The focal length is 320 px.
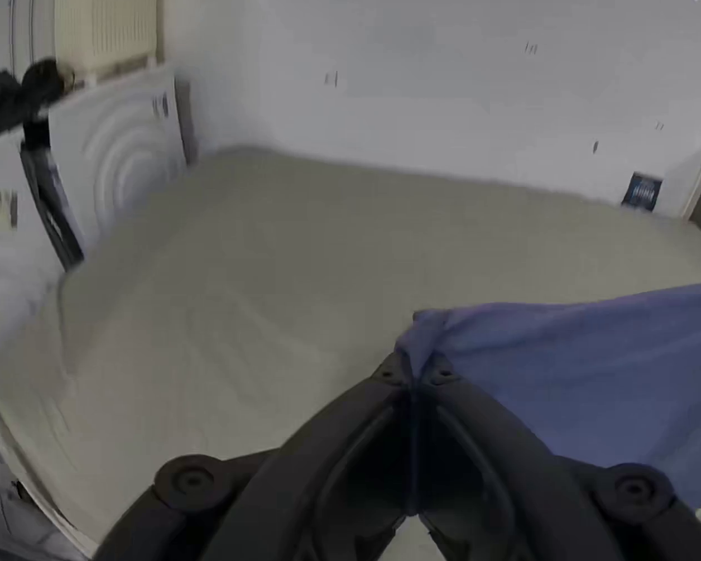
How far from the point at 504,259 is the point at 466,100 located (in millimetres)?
575

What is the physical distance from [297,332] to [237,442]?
0.20m

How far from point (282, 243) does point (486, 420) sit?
647 mm

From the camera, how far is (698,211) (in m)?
0.71

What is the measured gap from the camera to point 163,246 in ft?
2.20

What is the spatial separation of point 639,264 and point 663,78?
2.415ft

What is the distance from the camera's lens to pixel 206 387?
445 mm

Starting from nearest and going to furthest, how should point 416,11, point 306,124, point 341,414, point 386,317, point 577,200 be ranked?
point 341,414
point 386,317
point 416,11
point 577,200
point 306,124

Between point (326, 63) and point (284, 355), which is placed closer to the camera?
point (284, 355)

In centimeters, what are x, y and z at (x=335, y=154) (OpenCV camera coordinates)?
(-6.5, -45.0, 109.2)

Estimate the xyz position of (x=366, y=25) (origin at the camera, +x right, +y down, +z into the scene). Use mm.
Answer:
(12, -780, 765)

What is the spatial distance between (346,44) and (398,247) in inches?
27.62

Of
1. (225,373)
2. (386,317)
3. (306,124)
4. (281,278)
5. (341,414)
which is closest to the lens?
(341,414)

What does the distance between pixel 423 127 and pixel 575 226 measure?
591mm

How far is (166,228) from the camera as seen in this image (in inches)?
28.23

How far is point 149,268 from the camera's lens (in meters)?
0.62

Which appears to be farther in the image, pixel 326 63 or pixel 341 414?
pixel 326 63

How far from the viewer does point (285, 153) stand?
1132mm

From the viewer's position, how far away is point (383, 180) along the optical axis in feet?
3.01

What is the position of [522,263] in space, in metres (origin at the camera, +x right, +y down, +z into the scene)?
(0.376, -0.029, 0.629)

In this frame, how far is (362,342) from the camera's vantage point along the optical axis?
1.647 ft

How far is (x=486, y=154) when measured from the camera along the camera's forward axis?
95.2 cm
